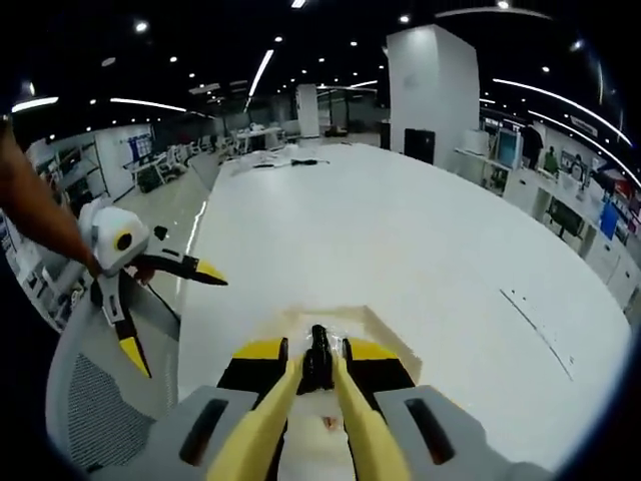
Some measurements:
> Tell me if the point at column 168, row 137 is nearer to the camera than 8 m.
yes
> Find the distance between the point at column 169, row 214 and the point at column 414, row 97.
4.10 m
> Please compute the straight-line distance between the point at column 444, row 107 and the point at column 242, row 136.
4.56 m
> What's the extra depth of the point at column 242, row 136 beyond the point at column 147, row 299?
4.37 m
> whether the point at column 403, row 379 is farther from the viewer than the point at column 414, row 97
no
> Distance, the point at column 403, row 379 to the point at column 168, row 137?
7.13 m
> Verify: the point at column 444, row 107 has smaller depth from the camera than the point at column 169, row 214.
yes
